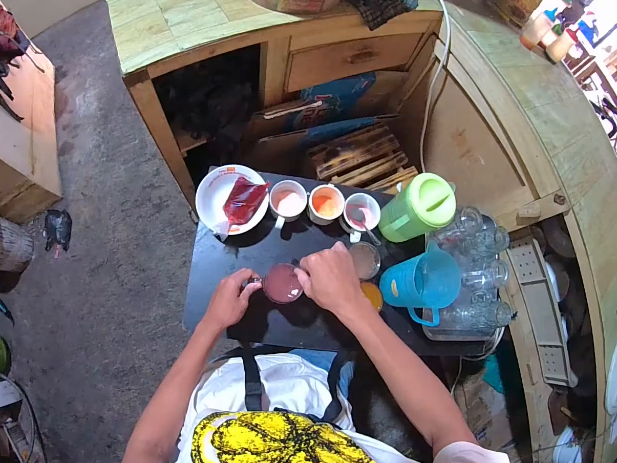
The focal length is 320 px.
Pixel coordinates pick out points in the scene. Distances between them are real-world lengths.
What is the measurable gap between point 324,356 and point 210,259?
0.335 m

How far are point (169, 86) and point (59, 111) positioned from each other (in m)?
1.506

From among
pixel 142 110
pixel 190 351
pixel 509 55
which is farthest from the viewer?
pixel 509 55

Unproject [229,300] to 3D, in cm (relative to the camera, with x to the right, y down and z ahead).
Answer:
(-14.0, 12.3, 54.2)

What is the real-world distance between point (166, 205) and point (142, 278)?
1.203 ft

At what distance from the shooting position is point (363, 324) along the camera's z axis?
0.443 meters

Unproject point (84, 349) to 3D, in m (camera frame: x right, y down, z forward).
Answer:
(-1.042, 0.554, 1.135)

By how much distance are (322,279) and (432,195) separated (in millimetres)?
286

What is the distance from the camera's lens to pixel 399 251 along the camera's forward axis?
76.0cm

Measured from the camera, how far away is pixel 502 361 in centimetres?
119.3

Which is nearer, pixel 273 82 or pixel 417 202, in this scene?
pixel 417 202

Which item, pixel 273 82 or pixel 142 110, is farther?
pixel 273 82

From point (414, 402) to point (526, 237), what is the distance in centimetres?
63.5

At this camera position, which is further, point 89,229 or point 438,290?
point 89,229

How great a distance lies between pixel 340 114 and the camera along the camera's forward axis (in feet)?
3.200

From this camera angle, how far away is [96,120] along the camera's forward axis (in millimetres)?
1433

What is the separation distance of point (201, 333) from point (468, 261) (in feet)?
2.265

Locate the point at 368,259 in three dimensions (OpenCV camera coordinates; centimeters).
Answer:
(12.7, 5.7, 65.2)

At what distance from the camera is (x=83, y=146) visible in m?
1.383

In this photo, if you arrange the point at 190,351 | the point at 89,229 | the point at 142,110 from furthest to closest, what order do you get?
the point at 89,229
the point at 142,110
the point at 190,351

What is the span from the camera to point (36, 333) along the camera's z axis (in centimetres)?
108.5

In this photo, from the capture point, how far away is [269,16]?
0.515 m

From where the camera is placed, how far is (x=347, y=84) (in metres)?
0.819
